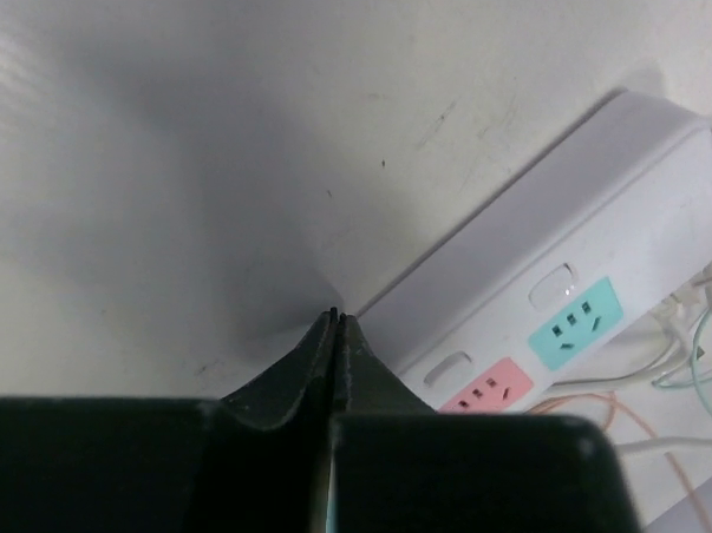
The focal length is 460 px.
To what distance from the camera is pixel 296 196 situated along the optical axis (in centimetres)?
12.3

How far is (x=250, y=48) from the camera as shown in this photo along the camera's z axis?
9.7 cm

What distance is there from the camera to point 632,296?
0.501 ft

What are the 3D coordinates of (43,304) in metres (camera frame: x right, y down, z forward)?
(-0.077, 0.009, 0.113)

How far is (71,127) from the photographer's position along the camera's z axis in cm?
9.3

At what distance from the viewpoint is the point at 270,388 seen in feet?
0.282

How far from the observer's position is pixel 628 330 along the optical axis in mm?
255

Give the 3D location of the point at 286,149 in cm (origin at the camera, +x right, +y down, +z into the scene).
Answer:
(-1.7, -2.9, 11.4)

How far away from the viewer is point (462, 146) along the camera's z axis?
0.134 metres

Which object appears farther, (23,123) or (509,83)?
(509,83)

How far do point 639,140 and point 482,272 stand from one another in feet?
0.181

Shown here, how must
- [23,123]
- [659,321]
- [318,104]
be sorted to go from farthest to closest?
1. [659,321]
2. [318,104]
3. [23,123]

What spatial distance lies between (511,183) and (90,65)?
0.397 feet

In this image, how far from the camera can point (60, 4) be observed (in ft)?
0.267

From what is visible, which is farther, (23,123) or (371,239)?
(371,239)

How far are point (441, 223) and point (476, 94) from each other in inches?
1.62

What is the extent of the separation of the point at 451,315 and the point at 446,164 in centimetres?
4.4

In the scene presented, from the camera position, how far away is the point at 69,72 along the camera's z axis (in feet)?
0.288

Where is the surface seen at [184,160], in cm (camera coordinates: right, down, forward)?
(-3.9, -2.4, 10.6)

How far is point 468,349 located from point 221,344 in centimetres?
7.6

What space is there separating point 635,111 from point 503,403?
10.1 centimetres

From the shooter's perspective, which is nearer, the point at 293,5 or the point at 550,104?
the point at 293,5

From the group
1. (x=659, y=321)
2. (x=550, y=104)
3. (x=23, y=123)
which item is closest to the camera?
(x=23, y=123)
